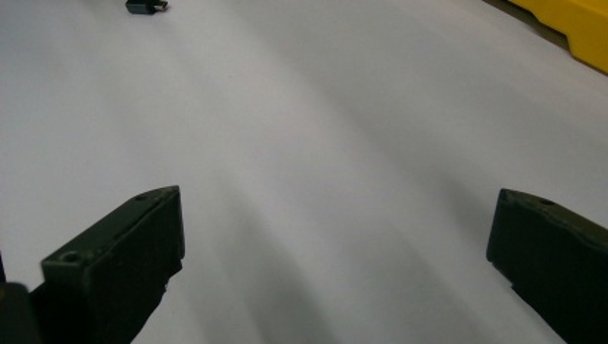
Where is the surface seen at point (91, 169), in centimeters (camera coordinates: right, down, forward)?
(-10.6, -0.1, 15.5)

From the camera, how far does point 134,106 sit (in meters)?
0.175

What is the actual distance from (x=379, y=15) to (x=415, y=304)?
0.564ft

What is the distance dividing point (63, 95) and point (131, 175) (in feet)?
0.263

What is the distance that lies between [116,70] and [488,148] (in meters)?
0.213

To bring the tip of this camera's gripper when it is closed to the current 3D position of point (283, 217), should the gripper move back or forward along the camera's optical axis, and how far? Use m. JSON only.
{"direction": "forward", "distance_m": 0.023}

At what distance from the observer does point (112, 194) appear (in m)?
0.147

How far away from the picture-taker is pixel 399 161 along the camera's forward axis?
145 mm

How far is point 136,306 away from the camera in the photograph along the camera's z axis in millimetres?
60

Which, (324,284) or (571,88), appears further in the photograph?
(571,88)

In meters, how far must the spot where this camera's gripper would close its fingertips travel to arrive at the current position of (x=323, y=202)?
0.026

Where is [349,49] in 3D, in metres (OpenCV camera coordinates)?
(0.027, -0.073, 0.185)

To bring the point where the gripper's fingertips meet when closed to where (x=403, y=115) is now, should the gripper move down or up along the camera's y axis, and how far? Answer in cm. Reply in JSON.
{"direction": "up", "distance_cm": 3.5}

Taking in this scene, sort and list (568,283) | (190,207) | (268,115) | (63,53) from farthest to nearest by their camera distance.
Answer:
(63,53), (268,115), (190,207), (568,283)

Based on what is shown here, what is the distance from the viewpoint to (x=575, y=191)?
0.432 ft

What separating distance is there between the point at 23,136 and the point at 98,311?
0.173 metres

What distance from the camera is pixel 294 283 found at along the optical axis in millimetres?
122

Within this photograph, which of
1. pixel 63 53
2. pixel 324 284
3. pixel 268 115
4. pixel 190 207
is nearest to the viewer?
pixel 324 284

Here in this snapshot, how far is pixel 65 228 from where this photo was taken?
0.140 m

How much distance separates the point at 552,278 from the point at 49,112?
23.5cm

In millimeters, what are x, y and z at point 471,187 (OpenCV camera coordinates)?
(74, 7, 136)

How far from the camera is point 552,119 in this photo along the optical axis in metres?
0.151

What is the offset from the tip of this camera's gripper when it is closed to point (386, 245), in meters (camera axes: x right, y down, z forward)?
(0.025, 0.023, 0.014)

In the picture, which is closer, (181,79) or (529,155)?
(529,155)

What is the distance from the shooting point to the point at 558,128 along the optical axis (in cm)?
14.8

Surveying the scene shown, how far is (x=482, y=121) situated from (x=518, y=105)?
0.073 ft

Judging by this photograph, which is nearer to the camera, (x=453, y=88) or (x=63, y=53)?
(x=453, y=88)
